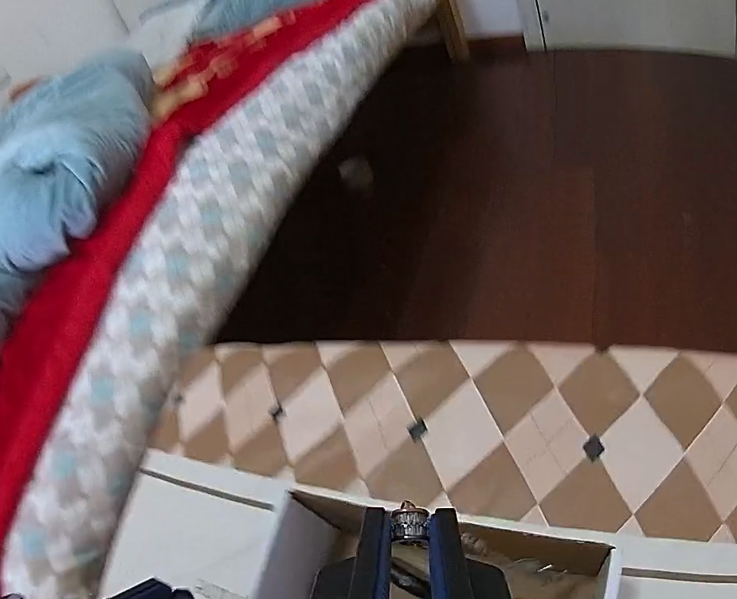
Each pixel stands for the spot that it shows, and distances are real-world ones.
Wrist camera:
How far is it from pixel (720, 528) over to pixel (307, 159)?
73.0cm
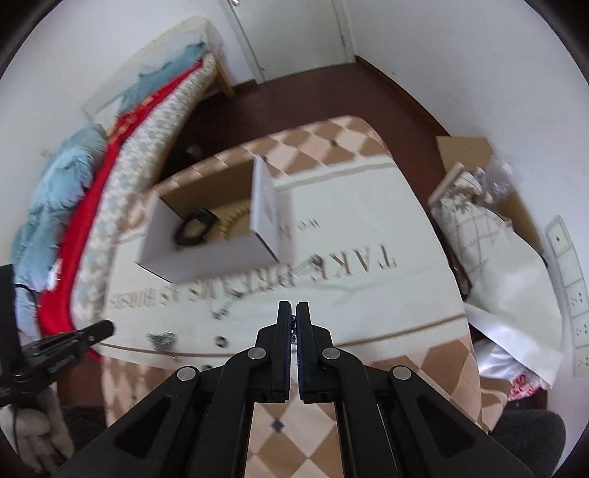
How far is it from pixel (264, 393) over to pixel (373, 140)?
37.0cm
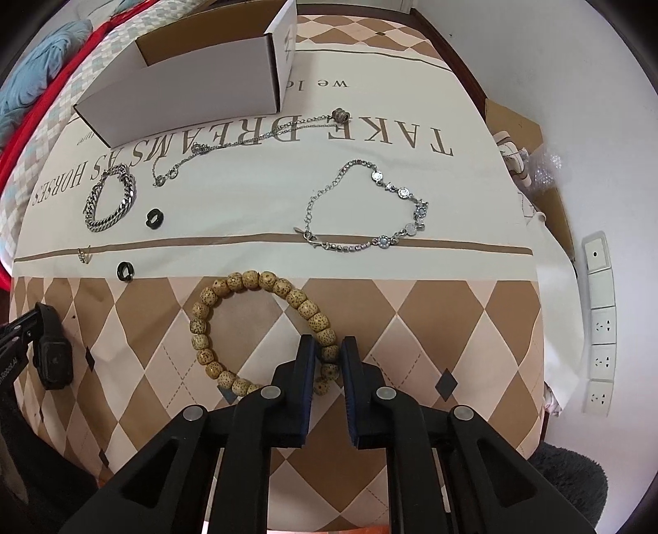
How far is it from pixel (142, 299) over to pixel (426, 379)?
17.4cm
